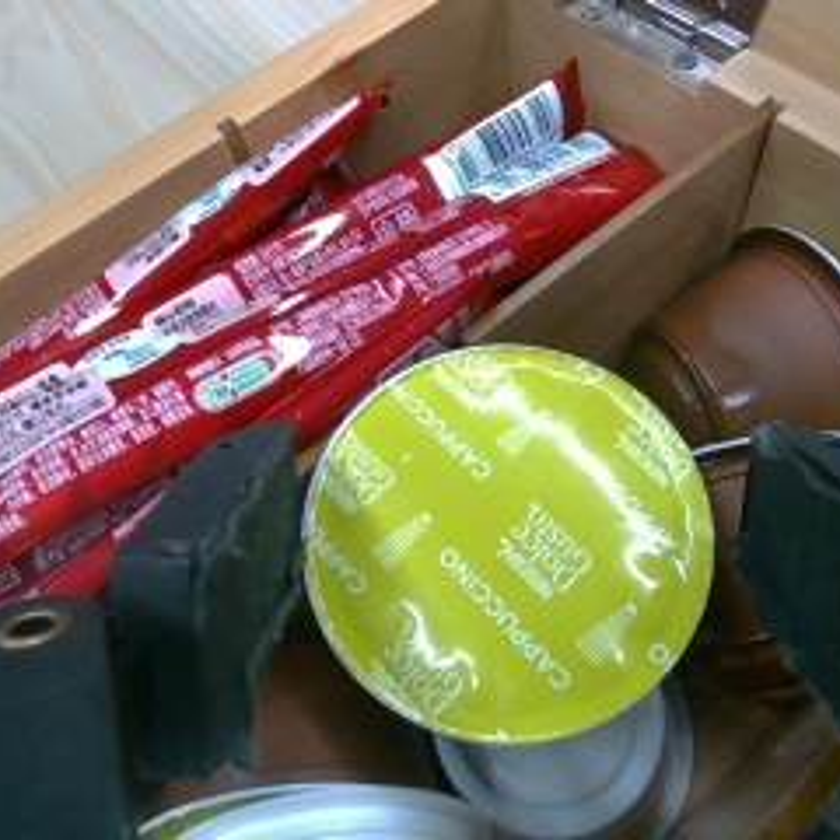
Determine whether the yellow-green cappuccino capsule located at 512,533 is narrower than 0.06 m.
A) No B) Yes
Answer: B) Yes
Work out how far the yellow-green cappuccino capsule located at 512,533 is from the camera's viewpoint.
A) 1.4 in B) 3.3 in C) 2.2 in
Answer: B) 3.3 in
